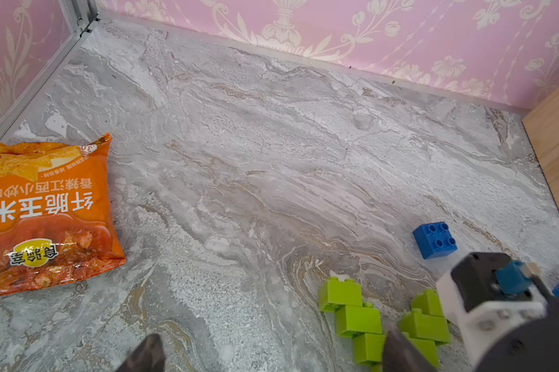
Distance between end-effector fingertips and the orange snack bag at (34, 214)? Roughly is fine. 26 centimeters
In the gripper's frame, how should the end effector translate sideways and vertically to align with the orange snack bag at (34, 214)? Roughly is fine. 20 centimeters left / 6 centimeters down
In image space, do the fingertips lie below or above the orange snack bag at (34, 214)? below
